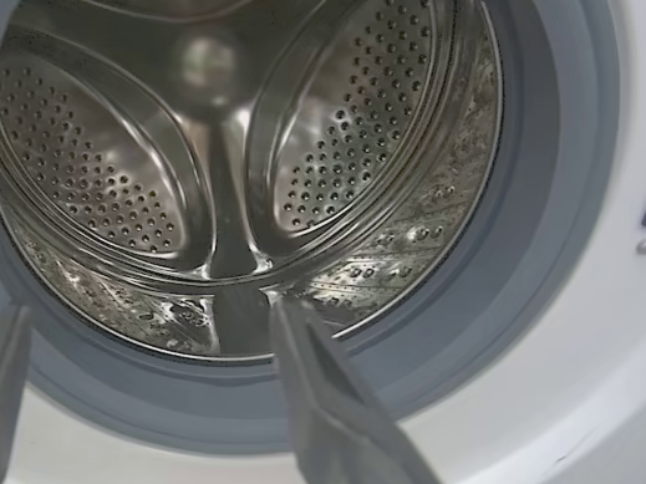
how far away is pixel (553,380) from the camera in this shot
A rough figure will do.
404 mm
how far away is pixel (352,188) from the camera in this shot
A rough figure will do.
742 mm
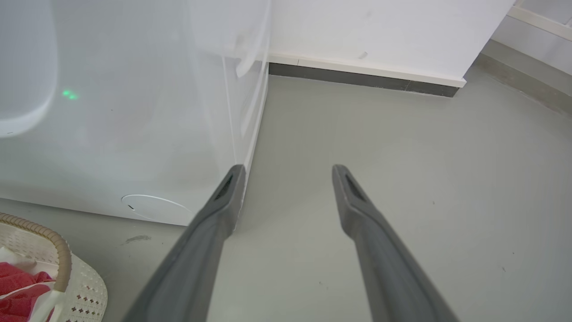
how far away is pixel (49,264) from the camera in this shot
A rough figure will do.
334 mm
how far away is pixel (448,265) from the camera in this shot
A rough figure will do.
418 mm
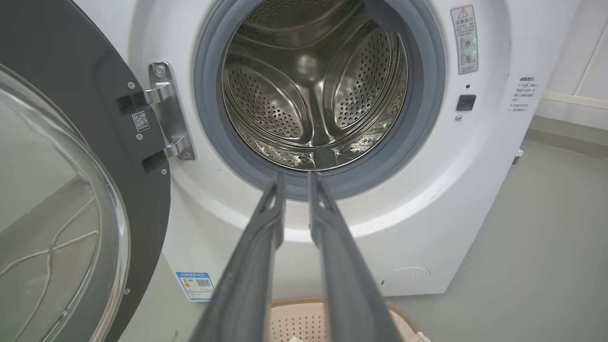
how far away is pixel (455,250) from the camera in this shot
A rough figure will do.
469 mm
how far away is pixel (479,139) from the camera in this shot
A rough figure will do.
345 mm
